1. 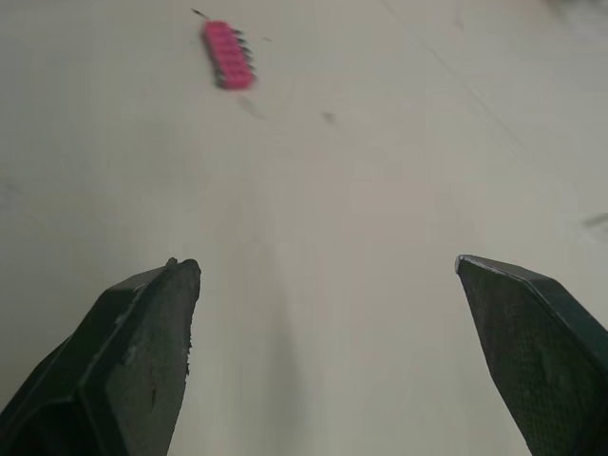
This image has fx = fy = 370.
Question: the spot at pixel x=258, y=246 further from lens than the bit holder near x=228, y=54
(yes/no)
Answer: no

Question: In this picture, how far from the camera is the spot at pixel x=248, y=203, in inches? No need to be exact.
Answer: approximately 7 inches

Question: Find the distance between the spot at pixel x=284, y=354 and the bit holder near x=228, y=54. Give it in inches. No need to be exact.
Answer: approximately 7 inches

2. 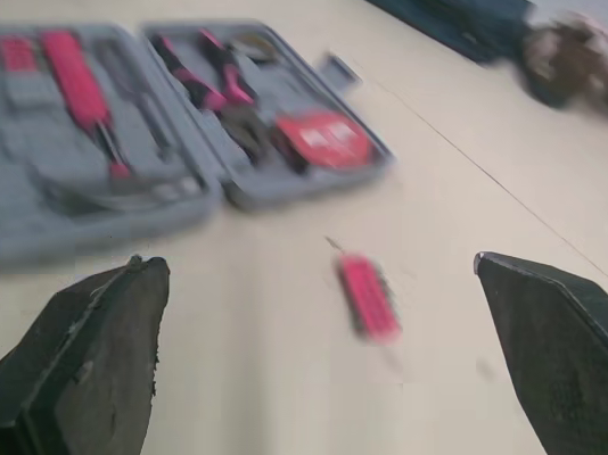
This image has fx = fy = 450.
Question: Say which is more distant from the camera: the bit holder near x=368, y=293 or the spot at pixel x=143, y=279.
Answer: the bit holder near x=368, y=293

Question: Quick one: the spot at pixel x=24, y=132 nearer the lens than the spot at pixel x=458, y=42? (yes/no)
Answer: yes

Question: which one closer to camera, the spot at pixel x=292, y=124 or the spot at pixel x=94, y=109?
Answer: the spot at pixel x=94, y=109

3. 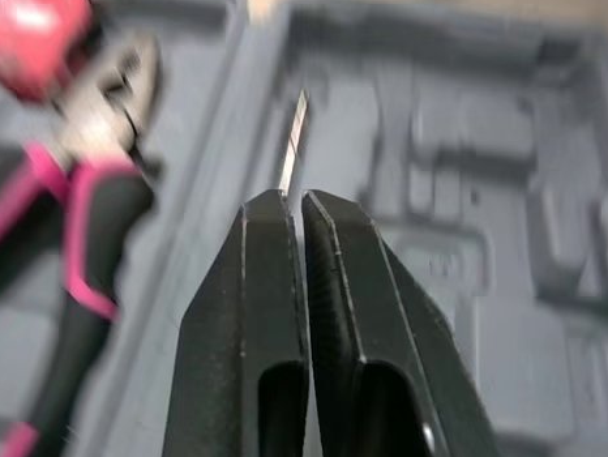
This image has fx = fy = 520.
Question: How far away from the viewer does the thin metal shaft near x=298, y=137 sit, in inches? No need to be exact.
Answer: approximately 6 inches

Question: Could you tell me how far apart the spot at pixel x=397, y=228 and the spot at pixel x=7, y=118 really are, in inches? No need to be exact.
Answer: approximately 5 inches

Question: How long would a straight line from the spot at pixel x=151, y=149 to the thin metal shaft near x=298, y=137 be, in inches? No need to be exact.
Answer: approximately 2 inches

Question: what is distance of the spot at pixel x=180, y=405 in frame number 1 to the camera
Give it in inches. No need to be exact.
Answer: approximately 3 inches

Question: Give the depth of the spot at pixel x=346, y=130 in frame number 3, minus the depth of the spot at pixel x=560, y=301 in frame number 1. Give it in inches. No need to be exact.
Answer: 4 inches

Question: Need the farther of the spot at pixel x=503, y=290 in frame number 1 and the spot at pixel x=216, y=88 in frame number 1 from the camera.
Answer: the spot at pixel x=216, y=88 in frame number 1

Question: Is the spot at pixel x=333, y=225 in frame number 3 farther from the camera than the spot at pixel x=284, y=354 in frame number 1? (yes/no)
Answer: no

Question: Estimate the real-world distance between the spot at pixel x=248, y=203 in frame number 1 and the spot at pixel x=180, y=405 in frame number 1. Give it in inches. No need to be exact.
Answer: approximately 5 inches

